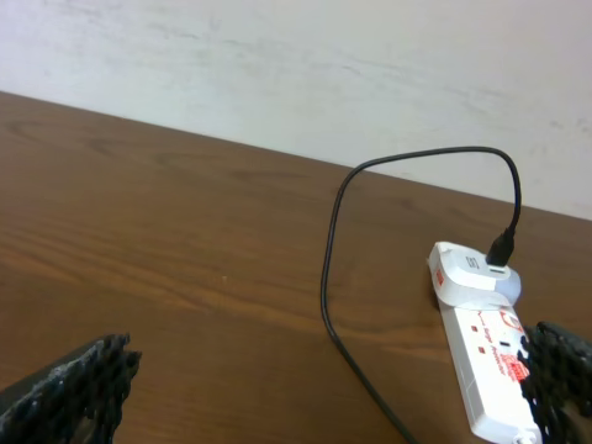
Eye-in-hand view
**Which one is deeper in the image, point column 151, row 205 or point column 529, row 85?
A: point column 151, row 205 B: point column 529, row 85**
B

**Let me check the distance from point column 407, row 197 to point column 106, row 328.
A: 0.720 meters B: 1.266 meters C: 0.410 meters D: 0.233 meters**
C

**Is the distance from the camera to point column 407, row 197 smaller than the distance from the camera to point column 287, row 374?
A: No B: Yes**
A

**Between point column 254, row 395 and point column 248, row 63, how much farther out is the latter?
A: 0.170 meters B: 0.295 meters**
B

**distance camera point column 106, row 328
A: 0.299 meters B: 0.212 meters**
A

